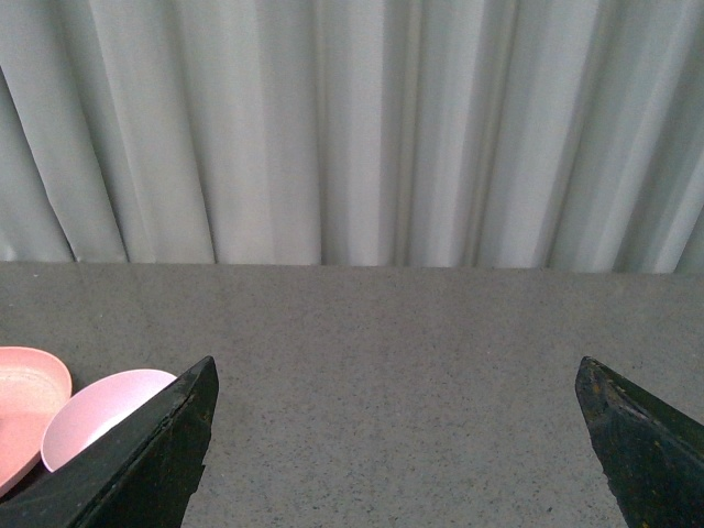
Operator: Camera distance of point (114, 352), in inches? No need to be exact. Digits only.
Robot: 21
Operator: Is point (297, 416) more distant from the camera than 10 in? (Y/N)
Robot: Y
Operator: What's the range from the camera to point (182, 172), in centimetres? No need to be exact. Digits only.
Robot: 64
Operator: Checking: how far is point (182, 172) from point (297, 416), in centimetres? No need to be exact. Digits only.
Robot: 40
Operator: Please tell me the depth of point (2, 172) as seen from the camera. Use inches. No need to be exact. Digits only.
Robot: 25
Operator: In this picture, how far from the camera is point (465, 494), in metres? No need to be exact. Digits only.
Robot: 0.38
